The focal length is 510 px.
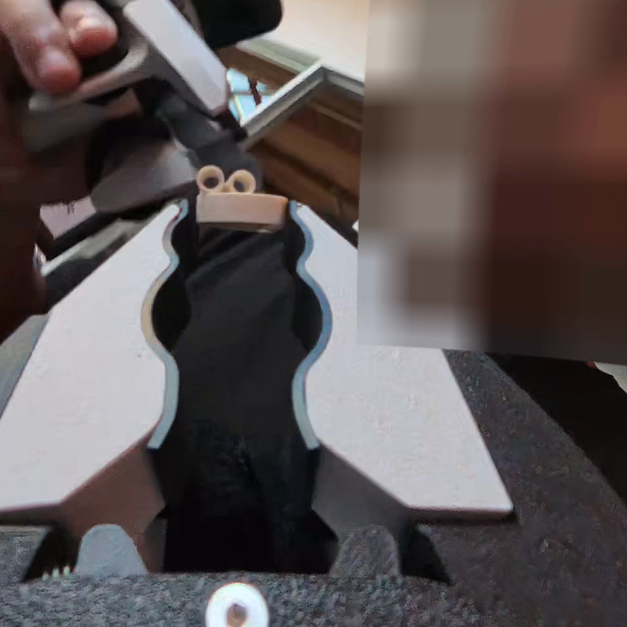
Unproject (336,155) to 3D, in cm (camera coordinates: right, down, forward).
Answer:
(14.5, -118.3, 370.6)

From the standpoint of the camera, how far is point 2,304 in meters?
0.321

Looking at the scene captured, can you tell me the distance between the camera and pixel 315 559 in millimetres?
191

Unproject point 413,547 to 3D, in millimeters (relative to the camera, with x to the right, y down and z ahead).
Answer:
(12, 29, 69)

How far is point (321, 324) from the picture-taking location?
98mm

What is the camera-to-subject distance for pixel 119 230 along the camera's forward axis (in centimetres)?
64.5

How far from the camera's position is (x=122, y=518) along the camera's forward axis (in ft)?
0.223

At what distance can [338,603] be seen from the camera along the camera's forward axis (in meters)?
0.055

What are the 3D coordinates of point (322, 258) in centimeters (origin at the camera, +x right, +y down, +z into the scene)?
(0.1, -1.3, 11.3)

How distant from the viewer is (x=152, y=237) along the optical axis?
0.112 metres

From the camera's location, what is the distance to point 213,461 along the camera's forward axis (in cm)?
14.9

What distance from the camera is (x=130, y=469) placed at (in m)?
0.068
